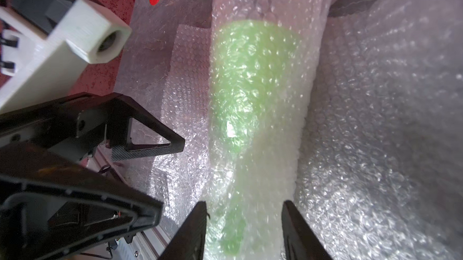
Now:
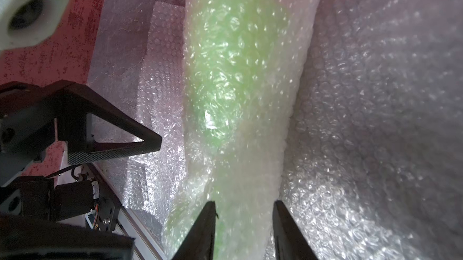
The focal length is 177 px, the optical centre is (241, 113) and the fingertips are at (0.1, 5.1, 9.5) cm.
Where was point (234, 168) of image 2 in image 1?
[252, 171]
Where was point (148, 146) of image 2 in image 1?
[174, 147]
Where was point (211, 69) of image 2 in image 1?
[233, 87]
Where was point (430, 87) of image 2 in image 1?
[430, 102]
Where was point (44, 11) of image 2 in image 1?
[116, 40]
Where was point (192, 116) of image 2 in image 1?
[216, 126]
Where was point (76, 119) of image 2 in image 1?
[121, 122]
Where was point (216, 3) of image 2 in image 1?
[237, 34]
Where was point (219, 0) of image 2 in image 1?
[239, 32]
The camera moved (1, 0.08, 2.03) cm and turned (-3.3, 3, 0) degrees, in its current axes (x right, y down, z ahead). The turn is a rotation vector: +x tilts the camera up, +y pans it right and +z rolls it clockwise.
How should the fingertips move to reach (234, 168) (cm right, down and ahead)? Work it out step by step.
In image 1: (252, 171)
Lens distortion: small
Without the rotation = (252, 171) rotated by (3.3, -3, 0) degrees = (243, 160)
Parallax in x = 243 − 234 = 9 px, too small to triangulate
Depth by eye ≈ 12.8 cm
Right of the camera ≈ -0.5 cm
Down from the camera ≈ 3.7 cm
Offset = (right, down, depth) − fingertips = (-0.5, 3.7, 12.8) − (0.1, 5.1, 9.5) = (-0.6, -1.4, 3.3) cm
Is that point where the fingertips would close? no
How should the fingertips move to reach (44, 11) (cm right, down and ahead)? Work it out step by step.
In image 1: (116, 40)
Lens distortion: small
Without the rotation = (116, 40) rotated by (3.3, -3, 0) degrees = (98, 24)
Parallax in x = 98 − 44 = 54 px
Pixels from centre = 98 − 241 = -143 px
Depth = (focal length × move right − pixels from centre × move ahead) / parallax = (177 × 1 − (-143) × 2.03) / 54 = (177 − (-290.29)) / 54 = 467.29 / 54 = 8.7 cm
Right of the camera ≈ -9.8 cm
Down from the camera ≈ -4.7 cm
Offset = (right, down, depth) − fingertips = (-9.8, -4.7, 8.7) − (0.1, 5.1, 9.5) = (-9.9, -9.8, -0.8) cm
Is that point where the fingertips would close? no
